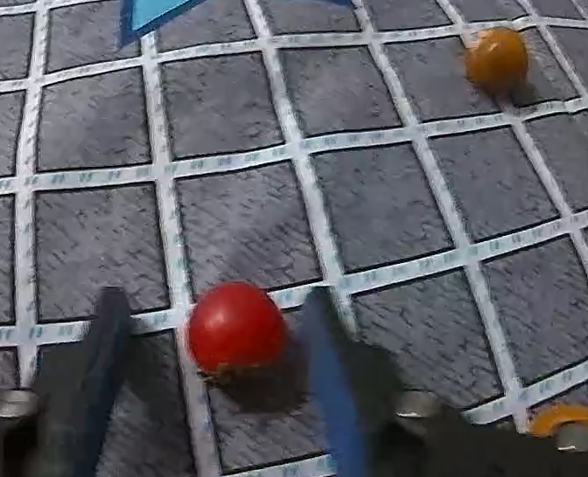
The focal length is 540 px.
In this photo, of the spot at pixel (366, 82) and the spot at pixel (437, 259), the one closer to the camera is the spot at pixel (437, 259).
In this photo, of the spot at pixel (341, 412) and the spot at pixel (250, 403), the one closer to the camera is the spot at pixel (341, 412).
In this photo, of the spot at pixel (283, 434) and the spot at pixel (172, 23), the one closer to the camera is the spot at pixel (283, 434).
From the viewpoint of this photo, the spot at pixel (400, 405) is 8.4 centimeters away.
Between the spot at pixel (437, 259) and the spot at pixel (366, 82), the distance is 6.4 centimeters.
